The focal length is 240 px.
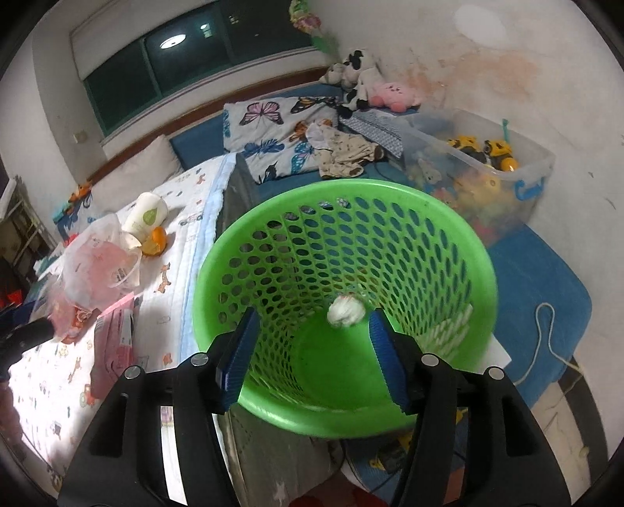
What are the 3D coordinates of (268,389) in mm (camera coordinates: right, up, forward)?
(-35, -106, 162)

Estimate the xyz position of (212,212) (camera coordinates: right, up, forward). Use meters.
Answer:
(-0.152, 0.059, 0.337)

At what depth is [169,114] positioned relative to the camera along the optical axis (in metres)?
1.440

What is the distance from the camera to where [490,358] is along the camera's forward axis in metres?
0.338

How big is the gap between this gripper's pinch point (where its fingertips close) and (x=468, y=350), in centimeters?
10.9

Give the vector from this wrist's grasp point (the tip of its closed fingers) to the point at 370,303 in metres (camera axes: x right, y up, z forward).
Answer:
(0.098, -0.055, 0.279)

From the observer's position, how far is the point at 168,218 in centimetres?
37.3

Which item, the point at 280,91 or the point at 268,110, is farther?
the point at 280,91

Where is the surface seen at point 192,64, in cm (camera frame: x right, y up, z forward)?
(-100.2, 154.8, 134.0)

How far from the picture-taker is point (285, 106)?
103.1cm

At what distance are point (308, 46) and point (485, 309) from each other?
7.290 feet

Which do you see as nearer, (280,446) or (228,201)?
(280,446)

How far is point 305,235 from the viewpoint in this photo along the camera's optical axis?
320 millimetres

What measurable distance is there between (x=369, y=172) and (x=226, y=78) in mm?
1462

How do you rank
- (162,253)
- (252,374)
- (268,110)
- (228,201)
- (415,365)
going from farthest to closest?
(268,110)
(228,201)
(162,253)
(252,374)
(415,365)

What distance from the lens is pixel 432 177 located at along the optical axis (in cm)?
58.8

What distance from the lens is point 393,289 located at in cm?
35.4

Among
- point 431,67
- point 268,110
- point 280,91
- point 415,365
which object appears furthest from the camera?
point 280,91

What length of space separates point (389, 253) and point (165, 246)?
31.9 centimetres

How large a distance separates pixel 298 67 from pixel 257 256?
75.63 inches

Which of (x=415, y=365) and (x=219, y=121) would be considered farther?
(x=219, y=121)

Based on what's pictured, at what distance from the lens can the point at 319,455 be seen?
272 mm

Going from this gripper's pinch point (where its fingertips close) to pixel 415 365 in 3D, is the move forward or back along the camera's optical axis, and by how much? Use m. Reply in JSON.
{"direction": "back", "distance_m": 0.056}

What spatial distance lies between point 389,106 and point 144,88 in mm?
1979

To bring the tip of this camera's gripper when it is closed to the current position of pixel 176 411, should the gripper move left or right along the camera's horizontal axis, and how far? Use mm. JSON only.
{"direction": "left", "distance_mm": 39}

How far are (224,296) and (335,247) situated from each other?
0.179 metres

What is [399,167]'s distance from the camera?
0.869 m
